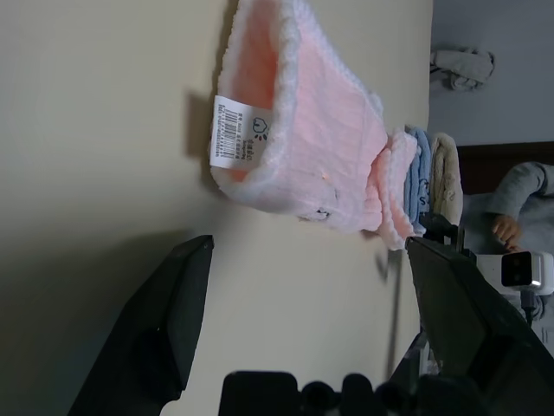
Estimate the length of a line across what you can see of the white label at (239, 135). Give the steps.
Actual span ≈ 2.7 cm
Endpoints: (234, 169), (244, 104)
Span in pixels = √((244 - 234)² + (169 - 104)²) = 66 px
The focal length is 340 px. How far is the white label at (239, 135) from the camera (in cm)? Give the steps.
Distance = focal length · actual span / span in pixels = 340 · 2.7 / 66 = 13.9 cm
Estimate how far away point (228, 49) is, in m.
0.142
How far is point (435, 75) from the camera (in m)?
2.220
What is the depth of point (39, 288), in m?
0.084
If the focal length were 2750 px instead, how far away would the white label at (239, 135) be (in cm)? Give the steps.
Distance = focal length · actual span / span in pixels = 2750 · 2.7 / 66 = 112.5 cm
